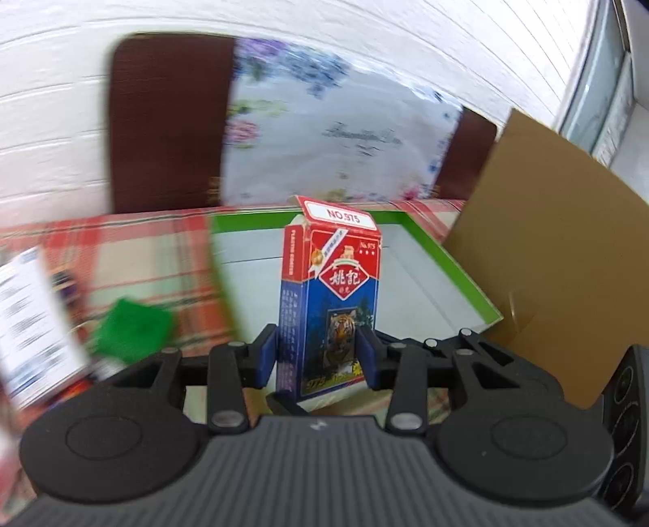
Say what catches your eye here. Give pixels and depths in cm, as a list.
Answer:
- tabletop [142, 251]: 32.0 cm

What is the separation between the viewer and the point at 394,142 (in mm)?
518

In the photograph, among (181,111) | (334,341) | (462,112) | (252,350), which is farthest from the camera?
(462,112)

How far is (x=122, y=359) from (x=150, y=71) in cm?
31.8

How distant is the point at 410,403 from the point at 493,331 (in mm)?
322

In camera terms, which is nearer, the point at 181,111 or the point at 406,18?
the point at 181,111

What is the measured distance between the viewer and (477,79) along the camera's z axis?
0.53 m

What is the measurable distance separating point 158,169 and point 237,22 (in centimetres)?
22.5

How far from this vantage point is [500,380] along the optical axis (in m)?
0.07

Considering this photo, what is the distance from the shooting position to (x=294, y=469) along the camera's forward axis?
4.6 centimetres

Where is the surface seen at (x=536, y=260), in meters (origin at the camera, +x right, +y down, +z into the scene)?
(0.240, -0.001, 0.266)

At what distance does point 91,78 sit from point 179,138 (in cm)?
15.6

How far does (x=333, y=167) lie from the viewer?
495 millimetres

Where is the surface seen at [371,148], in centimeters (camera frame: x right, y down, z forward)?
(9.8, -19.9, 50.4)

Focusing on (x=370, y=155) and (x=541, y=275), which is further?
(x=370, y=155)

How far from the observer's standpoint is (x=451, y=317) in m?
0.34

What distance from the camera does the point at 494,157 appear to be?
31.6cm

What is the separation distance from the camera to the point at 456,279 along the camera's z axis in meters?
0.35
